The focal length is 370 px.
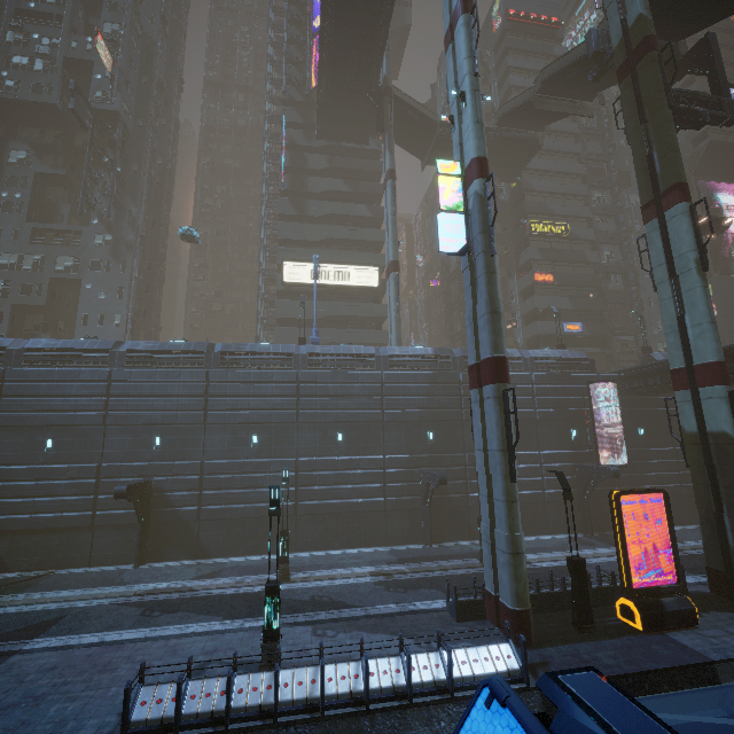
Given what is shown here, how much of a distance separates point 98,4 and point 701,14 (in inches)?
2435

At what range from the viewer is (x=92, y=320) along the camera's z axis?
123 ft

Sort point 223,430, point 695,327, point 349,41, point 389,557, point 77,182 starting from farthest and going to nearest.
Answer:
point 77,182
point 349,41
point 223,430
point 389,557
point 695,327

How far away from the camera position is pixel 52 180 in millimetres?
40938

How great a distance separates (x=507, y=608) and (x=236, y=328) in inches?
2331

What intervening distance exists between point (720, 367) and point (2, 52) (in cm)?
6686

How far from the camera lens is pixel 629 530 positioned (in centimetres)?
2753

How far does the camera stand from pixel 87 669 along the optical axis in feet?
38.9

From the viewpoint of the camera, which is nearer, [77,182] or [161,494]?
[161,494]

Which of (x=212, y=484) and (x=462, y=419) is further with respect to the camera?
(x=462, y=419)

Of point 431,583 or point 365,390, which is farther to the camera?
point 365,390

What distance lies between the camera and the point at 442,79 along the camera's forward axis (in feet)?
178

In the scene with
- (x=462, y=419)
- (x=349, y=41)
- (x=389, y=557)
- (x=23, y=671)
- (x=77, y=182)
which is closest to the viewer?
(x=23, y=671)

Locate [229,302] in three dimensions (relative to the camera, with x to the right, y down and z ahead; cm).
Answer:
(-2382, -1126, 6378)

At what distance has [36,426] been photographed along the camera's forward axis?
74.1ft

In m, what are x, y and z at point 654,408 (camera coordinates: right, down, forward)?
(23.51, 3.43, 30.03)

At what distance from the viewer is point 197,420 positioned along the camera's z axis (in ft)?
79.1

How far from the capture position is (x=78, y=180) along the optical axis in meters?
42.3

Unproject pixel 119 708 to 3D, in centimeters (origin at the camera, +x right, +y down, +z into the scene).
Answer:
(-679, 937, 1008)

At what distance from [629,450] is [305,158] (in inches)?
1706

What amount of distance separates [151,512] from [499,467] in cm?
2096

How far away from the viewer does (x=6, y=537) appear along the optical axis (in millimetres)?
21375

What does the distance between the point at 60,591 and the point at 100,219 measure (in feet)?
122
